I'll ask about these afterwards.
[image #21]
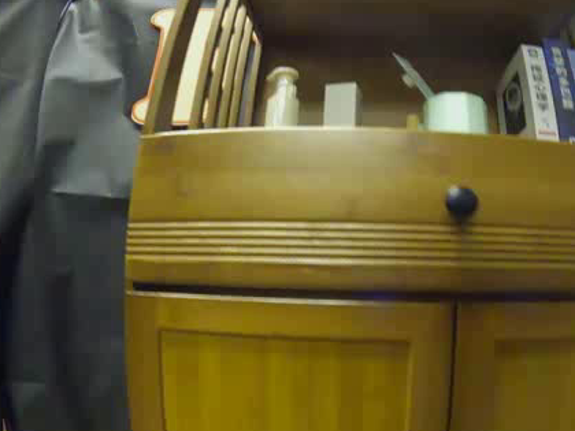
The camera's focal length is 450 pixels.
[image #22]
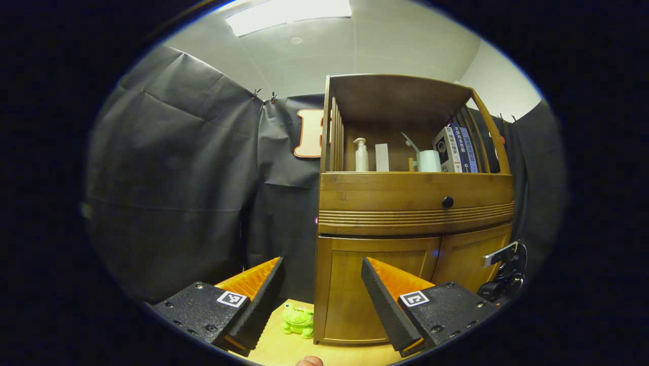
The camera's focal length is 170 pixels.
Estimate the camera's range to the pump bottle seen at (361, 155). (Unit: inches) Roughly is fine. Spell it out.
twenty-two inches

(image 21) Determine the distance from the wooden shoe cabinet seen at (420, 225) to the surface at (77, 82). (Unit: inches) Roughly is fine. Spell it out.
thirty-one inches

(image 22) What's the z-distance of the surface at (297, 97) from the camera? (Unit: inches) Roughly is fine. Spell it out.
thirty-three inches

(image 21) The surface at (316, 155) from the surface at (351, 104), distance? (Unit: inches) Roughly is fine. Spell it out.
fourteen inches

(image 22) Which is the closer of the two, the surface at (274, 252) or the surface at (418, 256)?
the surface at (418, 256)

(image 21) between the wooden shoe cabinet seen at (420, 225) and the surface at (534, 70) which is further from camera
the surface at (534, 70)

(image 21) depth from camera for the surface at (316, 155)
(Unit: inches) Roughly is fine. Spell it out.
thirteen inches

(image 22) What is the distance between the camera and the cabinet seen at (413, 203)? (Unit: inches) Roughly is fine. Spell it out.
eleven inches

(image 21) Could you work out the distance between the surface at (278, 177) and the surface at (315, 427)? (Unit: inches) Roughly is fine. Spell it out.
eight inches

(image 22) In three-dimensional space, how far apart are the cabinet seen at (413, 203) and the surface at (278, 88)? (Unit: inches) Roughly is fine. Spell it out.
eighty-seven inches

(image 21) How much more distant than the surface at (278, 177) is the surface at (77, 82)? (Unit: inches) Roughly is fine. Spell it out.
eighteen inches

